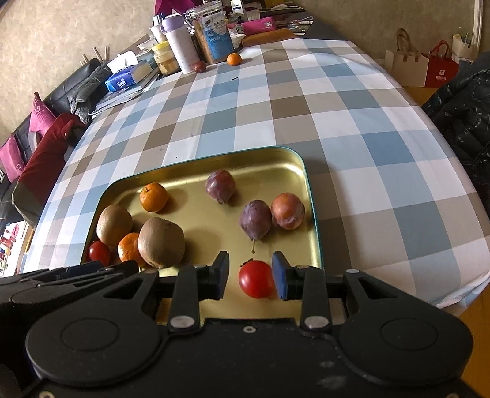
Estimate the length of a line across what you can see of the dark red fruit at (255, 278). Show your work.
True span ≈ 3.6 cm
Opposite edges: (252, 259), (259, 298)
Span in the image = sqrt((259 - 252)^2 + (298 - 259)^2) = 40 px
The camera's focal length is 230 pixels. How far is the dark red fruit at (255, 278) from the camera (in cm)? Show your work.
Depth = focal length * true span / span in the image = 230 * 3.6 / 40 = 20.7 cm
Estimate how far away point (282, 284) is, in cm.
9.9
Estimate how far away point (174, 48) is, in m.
0.520
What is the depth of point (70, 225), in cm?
34.8
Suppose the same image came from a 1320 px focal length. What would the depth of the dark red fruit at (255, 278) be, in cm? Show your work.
Depth = focal length * true span / span in the image = 1320 * 3.6 / 40 = 118.8 cm
